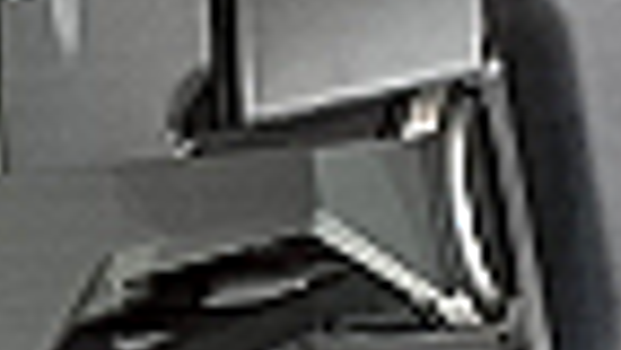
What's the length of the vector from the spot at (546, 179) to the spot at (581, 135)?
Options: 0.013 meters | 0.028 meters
0.028 meters
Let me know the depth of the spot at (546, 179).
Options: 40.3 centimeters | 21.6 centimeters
40.3 centimeters
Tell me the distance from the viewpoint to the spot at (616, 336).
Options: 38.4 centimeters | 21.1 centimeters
38.4 centimeters
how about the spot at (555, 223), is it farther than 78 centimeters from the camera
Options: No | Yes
No
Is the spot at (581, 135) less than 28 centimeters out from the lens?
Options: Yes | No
No
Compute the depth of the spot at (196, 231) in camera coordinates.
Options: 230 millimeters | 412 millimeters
230 millimeters
